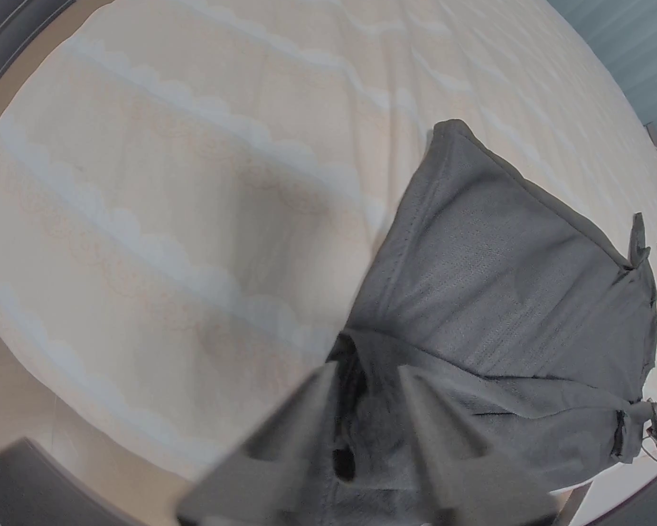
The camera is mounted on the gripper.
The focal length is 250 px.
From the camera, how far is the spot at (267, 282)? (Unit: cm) 11.6 centimetres.
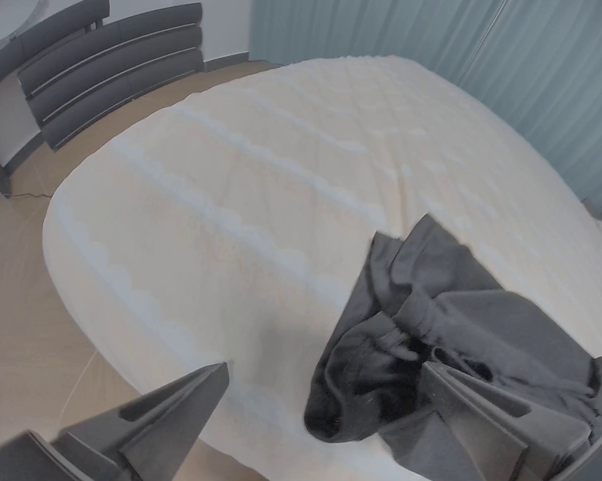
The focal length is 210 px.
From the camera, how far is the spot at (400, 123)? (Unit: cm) 28.6 centimetres.
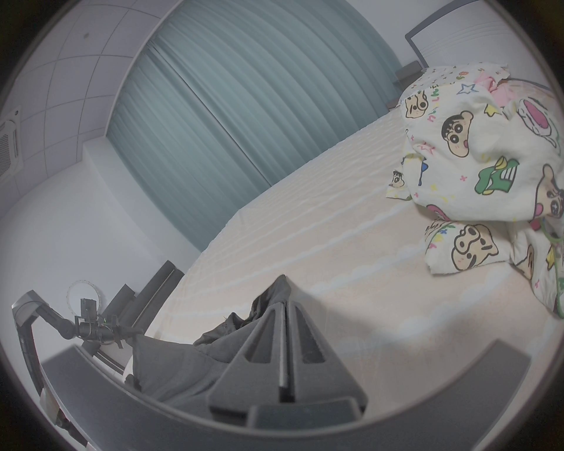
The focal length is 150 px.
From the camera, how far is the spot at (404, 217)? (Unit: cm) 17.0 centimetres.
